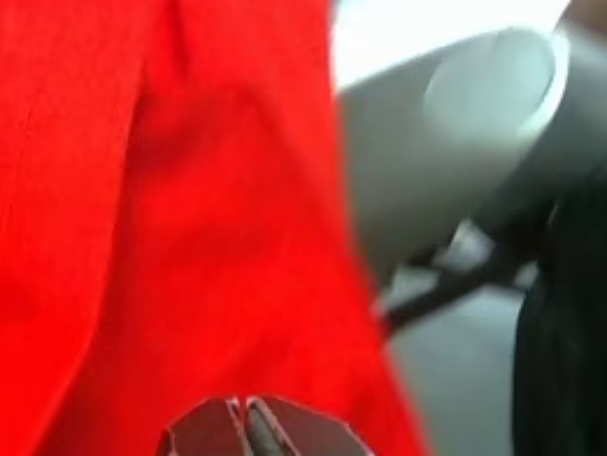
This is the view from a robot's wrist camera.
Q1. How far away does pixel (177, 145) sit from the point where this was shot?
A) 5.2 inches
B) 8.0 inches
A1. A

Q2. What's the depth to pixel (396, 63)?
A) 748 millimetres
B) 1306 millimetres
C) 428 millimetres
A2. C

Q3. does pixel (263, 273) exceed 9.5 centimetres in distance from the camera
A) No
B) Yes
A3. B

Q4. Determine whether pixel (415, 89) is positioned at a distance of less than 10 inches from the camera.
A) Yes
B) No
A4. B

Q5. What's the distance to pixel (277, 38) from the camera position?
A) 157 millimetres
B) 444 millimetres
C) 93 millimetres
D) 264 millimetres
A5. A

